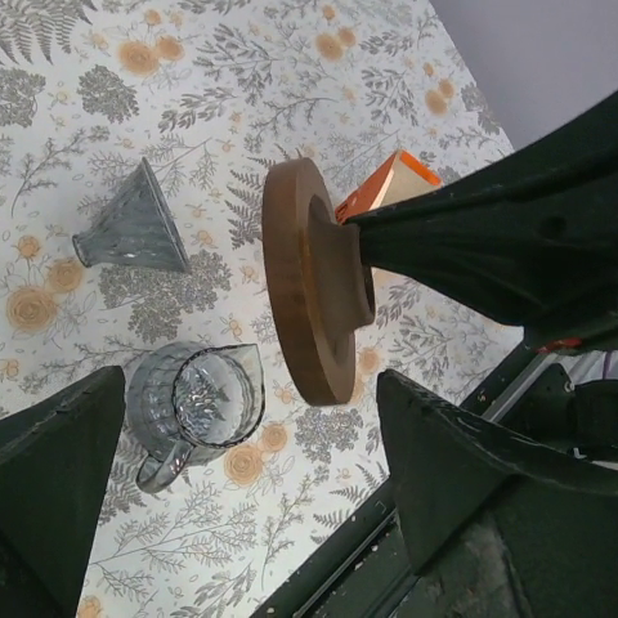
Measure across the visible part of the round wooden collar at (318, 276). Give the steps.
Actual span ≈ 9.0 cm
Edge pixels: (299, 160), (339, 404)
Span in the image = √((339 − 299)² + (404 − 160)²) = 247 px
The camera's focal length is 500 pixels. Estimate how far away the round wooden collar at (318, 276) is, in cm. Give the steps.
Distance = focal length × actual span / span in the image = 500 × 9.0 / 247 = 18.2 cm
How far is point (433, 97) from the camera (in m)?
0.72
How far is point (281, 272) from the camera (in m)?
0.16
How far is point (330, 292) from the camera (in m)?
0.18
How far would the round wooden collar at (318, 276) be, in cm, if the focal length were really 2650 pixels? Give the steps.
Distance = focal length × actual span / span in the image = 2650 × 9.0 / 247 = 96.6 cm
